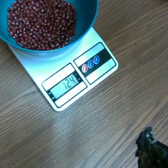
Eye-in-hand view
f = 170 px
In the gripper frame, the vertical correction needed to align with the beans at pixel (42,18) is 46 millimetres up.
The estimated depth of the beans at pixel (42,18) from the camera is 280 millimetres.
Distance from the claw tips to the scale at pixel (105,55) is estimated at 255 millimetres.
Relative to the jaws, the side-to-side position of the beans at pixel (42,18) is 28 millimetres to the left.
